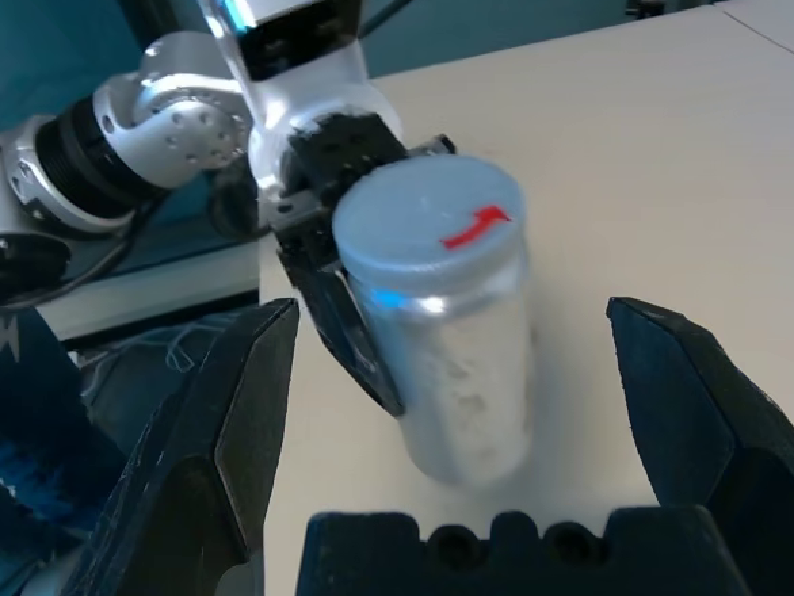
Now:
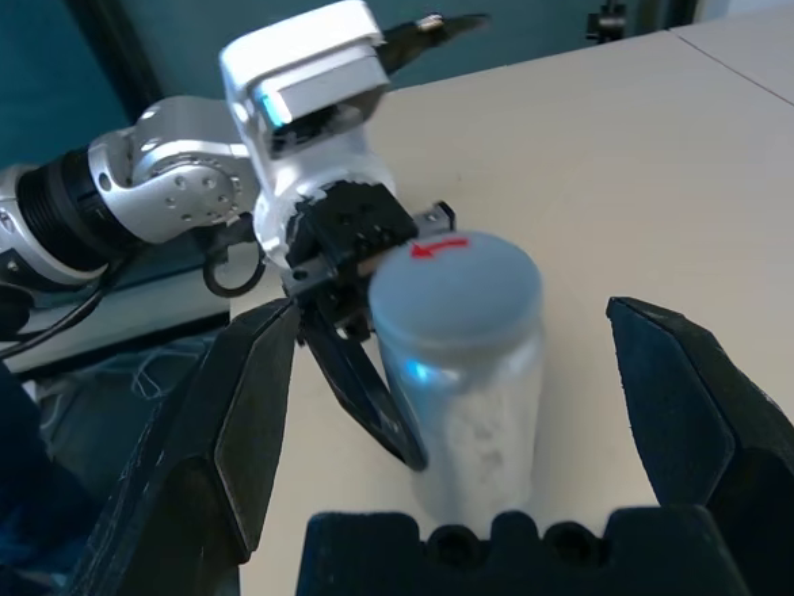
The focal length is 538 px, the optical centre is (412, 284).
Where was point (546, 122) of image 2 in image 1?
[579, 97]
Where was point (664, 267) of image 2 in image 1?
[695, 243]
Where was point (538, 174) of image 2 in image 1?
[568, 148]
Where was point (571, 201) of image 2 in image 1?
[600, 175]
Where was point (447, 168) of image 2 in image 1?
[476, 143]
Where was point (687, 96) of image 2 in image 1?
[729, 71]
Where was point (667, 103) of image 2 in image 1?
[707, 78]
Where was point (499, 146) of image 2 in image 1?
[529, 121]
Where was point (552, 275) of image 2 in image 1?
[577, 249]
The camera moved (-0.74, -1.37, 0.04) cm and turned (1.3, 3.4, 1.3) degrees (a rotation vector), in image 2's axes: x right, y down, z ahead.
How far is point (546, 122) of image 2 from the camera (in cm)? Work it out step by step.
In image 1: (579, 97)
Lens distortion: small
Corrected for the turn = (579, 97) rotated by (-1.3, -3.4, -1.3) degrees = (539, 110)
Parallax in y = 110 - 122 = -12 px
Pixels from centre = 110 - 284 = -174 px
Depth = (focal length · move down - pixels from centre · move ahead) / parallax = (538 · (-1.37) - (-174) · 0.04) / (-12) = (-737.06 - (-6.96)) / (-12) = -730.1 / (-12) = 60.8 cm
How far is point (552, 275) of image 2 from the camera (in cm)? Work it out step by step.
In image 1: (577, 249)
Lens distortion: small
Corrected for the turn = (577, 249) rotated by (-1.3, -3.4, -1.3) degrees = (542, 258)
Parallax in y = 258 - 275 = -17 px
Pixels from centre = 258 - 284 = -26 px
Depth = (focal length · move down - pixels from centre · move ahead) / parallax = (538 · (-1.37) - (-26) · 0.04) / (-17) = (-737.06 - (-1.04)) / (-17) = -736.02 / (-17) = 43.3 cm
